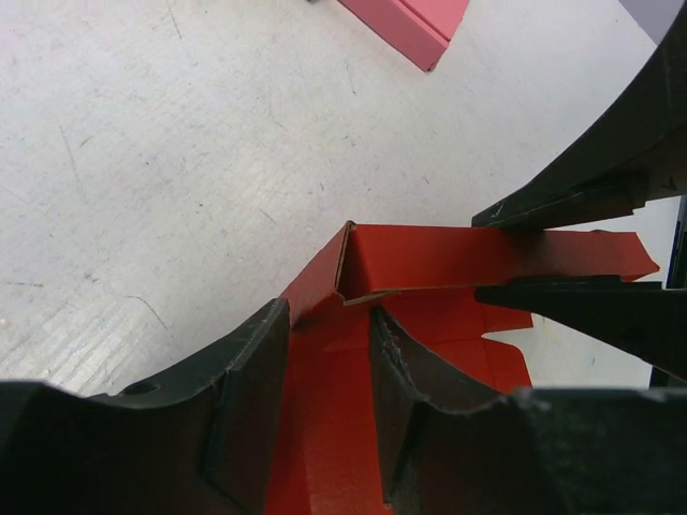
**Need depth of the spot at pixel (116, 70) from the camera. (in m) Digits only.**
0.192

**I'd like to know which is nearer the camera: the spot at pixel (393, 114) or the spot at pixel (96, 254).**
spot at pixel (96, 254)

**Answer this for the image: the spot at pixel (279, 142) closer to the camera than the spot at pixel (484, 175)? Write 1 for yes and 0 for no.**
1

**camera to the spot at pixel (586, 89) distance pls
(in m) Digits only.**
0.378

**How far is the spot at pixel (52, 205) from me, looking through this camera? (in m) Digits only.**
0.165

